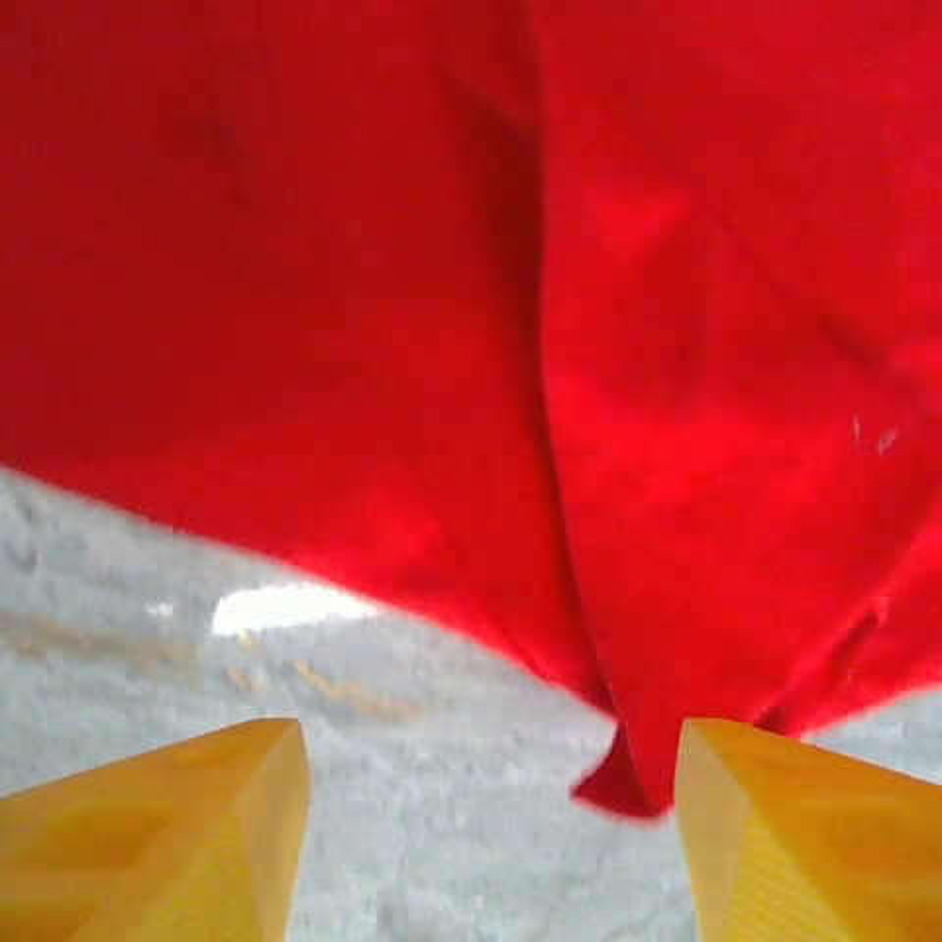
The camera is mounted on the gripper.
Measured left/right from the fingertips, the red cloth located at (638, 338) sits 0.029 m to the right.
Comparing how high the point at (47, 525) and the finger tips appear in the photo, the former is higher.
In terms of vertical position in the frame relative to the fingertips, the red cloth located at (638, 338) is further up.
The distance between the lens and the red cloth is 0.151 m.
